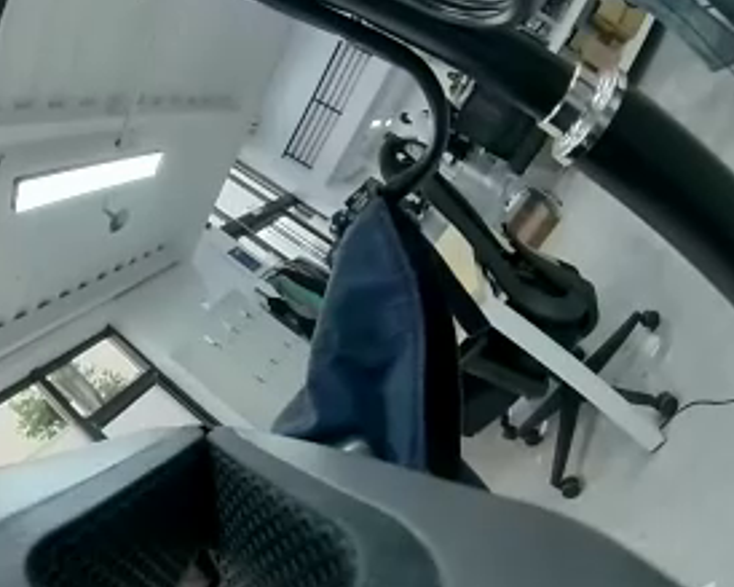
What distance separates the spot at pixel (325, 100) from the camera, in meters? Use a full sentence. The spot at pixel (325, 100) lies at roughly 4.882 meters from the camera.
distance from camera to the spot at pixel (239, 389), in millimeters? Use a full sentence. From where the picture was taken, the spot at pixel (239, 389) is about 3402 millimeters away.
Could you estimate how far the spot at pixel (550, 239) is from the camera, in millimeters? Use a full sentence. In camera coordinates, the spot at pixel (550, 239) has a depth of 2908 millimeters.
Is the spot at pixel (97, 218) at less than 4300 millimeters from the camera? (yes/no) yes
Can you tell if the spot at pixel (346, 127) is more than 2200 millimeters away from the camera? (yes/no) yes
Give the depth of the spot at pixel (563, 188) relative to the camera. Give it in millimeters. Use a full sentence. Seen from the camera, the spot at pixel (563, 188) lies at a depth of 3067 millimeters.
